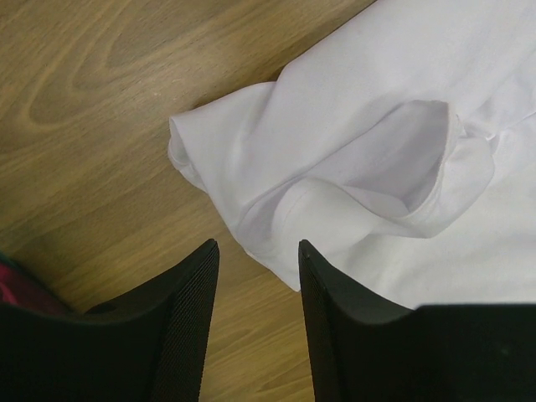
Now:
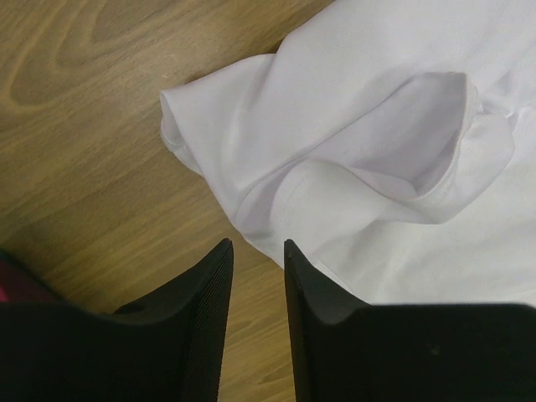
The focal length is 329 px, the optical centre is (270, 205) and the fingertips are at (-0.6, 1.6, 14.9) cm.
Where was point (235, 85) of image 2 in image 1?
[238, 110]
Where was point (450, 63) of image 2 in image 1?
[435, 91]
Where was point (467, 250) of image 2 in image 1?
[457, 263]
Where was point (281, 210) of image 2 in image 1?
[280, 225]
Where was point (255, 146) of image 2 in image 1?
[256, 166]
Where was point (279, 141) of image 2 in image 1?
[279, 161]
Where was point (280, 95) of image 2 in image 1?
[280, 120]
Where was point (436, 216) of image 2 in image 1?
[425, 231]
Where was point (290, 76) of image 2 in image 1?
[289, 102]
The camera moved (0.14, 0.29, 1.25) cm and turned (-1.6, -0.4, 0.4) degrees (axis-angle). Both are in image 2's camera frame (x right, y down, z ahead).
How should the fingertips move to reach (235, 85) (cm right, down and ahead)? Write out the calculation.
Same point in image 1: (238, 110)
Lens distortion: small
Without the rotation = (238, 110) rotated by (1.6, 0.4, -0.4) degrees = (239, 100)
Shift in y = 100 - 85 = 15 px
Pixels from centre = 100 - 205 = -105 px
Depth = (focal length * move down - pixels from centre * move ahead) / shift = (329 * 0.29 - (-105) * 1.25) / 15 = (95.41 - (-131.25)) / 15 = 226.66 / 15 = 15.1 cm
Right of the camera = (x - centre x) * depth / focal length = (235 - 270) * 15.1 / 329 = -1.6 cm
Down from the camera = (y - centre y) * depth / focal length = (85 - 205) * 15.1 / 329 = -5.5 cm
From the fingertips = (right, down, depth) - fingertips = (-1.6, -5.5, 15.1) - (-0.6, 1.6, 14.9) = (-1.0, -7.1, 0.2) cm
Is that point where the fingertips would close? no
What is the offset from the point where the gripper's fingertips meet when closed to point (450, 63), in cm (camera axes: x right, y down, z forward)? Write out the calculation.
Same point in image 1: (435, 91)
Lens distortion: small
Without the rotation = (435, 91) rotated by (1.6, 0.4, -0.4) degrees = (439, 79)
Shift in y = 79 - 63 = 16 px
Pixels from centre = 79 - 205 = -126 px
Depth = (focal length * move down - pixels from centre * move ahead) / shift = (329 * 0.29 - (-126) * 1.25) / 16 = (95.41 - (-157.5)) / 16 = 252.91 / 16 = 15.8 cm
Right of the camera: about 8.8 cm
Down from the camera: about -6.9 cm
From the fingertips = (right, down, depth) - fingertips = (8.8, -6.9, 15.8) - (-0.6, 1.6, 14.9) = (9.4, -8.5, 0.9) cm
Is that point where the fingertips would close? no
